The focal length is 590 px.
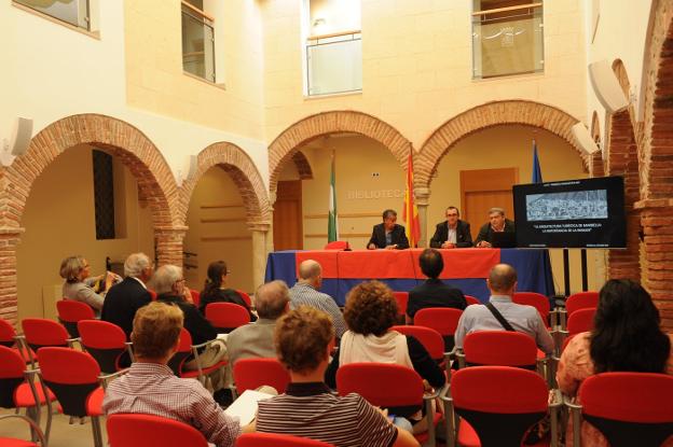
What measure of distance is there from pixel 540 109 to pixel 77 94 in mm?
6743

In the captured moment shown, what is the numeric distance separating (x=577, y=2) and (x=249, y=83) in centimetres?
556

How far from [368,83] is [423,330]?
24.2ft

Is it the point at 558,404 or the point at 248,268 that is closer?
the point at 558,404

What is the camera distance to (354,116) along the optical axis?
1053cm

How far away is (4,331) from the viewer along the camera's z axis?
15.6 feet

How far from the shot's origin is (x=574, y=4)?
29.9ft

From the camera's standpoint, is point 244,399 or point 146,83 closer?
point 244,399

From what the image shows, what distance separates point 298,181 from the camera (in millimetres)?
13328

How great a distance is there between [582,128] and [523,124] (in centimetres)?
126

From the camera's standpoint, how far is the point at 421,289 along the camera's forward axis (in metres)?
4.77

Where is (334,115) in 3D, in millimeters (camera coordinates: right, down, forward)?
(-29, -1946, 10633)

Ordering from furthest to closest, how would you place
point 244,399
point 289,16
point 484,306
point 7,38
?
point 289,16
point 7,38
point 484,306
point 244,399

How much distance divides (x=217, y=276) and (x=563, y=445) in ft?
11.0

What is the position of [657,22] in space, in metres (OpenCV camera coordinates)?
(2.09, -1.31, 3.84)

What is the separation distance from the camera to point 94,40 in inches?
291

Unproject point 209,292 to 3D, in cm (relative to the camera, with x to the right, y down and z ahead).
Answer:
(-119, 65, 552)

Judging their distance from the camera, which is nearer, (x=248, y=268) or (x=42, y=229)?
(x=42, y=229)

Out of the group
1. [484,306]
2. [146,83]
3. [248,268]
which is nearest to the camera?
[484,306]

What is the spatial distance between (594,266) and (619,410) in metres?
8.93

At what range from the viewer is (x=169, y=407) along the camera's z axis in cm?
219

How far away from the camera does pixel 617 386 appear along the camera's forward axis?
2.28m

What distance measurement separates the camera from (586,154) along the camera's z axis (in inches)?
353
